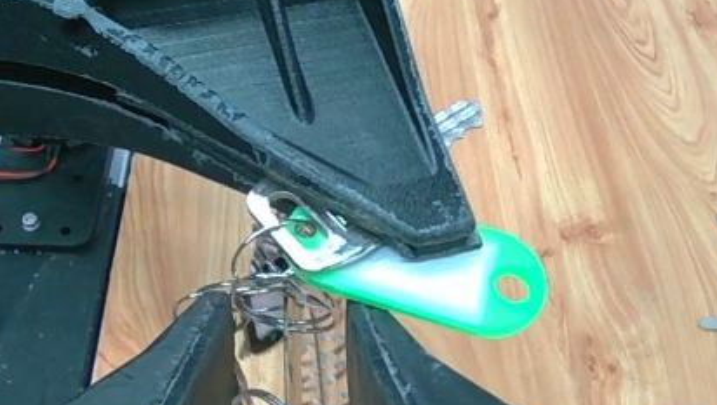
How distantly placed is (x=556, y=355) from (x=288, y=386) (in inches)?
5.84

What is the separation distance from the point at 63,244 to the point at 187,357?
0.343m

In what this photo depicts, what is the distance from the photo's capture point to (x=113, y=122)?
0.160 m

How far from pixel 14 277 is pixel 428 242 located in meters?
0.341

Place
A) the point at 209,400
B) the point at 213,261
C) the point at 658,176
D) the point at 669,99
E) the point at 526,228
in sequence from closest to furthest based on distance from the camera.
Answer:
the point at 209,400 < the point at 213,261 < the point at 526,228 < the point at 658,176 < the point at 669,99

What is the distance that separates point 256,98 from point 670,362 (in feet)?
1.154

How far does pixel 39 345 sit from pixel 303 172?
30.2 centimetres

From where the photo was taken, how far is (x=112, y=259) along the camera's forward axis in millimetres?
426

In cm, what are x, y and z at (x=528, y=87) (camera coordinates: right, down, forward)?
(12.0, -8.2, 54.8)

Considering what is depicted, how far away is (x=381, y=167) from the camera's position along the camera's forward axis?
5.54 inches

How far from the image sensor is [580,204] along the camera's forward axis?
485mm

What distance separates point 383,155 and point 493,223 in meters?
0.336

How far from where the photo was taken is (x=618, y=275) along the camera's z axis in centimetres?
45.4

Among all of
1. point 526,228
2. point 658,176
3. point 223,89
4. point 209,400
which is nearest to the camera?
point 209,400

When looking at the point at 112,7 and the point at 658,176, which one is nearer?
the point at 112,7

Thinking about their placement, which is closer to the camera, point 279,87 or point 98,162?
point 279,87

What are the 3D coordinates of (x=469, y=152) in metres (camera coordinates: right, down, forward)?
(0.072, -0.033, 0.504)

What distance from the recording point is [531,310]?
0.453ft

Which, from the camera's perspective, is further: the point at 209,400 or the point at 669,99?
the point at 669,99

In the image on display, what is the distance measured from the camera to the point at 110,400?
0.293 ft

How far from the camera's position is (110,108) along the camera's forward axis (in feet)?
0.518

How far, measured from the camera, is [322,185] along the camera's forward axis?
0.138m

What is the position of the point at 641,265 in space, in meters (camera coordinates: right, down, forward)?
(0.168, 0.038, 0.461)
